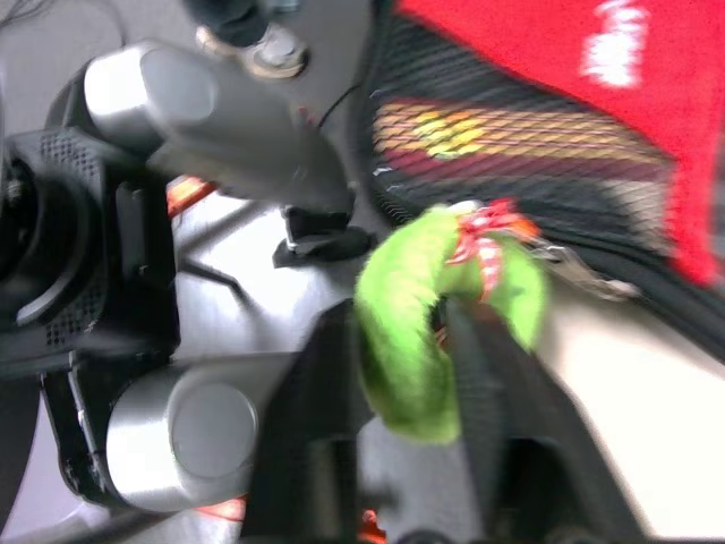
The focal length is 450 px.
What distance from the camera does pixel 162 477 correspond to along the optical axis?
24.1cm

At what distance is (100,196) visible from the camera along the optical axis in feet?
0.83

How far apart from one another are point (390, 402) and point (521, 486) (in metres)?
0.03

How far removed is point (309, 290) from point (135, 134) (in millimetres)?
653

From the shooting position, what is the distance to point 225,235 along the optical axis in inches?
38.37

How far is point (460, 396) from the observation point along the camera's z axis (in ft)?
0.27

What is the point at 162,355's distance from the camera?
0.950 feet

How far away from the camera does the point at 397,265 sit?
0.320 ft

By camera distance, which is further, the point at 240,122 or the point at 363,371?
the point at 240,122

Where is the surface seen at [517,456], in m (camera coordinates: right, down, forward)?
(0.024, 0.027, 0.066)

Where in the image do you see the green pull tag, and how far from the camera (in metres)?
[407, 300], 0.092 metres

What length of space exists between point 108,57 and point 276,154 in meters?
0.14

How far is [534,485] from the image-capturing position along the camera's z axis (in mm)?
65

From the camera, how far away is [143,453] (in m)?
0.24

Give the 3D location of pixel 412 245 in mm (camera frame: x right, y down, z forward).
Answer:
(13, -6, 101)

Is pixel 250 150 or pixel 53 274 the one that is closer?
pixel 53 274

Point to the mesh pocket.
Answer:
(510, 135)

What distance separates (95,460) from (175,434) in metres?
0.05

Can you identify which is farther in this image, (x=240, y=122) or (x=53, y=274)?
(x=240, y=122)
